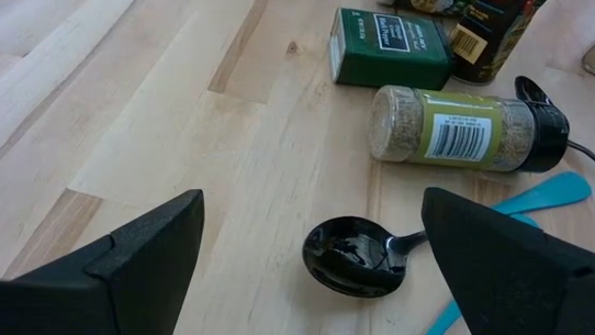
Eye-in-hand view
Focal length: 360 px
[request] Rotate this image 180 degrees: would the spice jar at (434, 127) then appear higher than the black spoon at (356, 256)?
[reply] no
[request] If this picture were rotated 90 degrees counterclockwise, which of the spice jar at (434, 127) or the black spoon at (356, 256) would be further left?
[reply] the spice jar
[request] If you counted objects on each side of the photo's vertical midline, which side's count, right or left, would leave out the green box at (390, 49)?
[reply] left
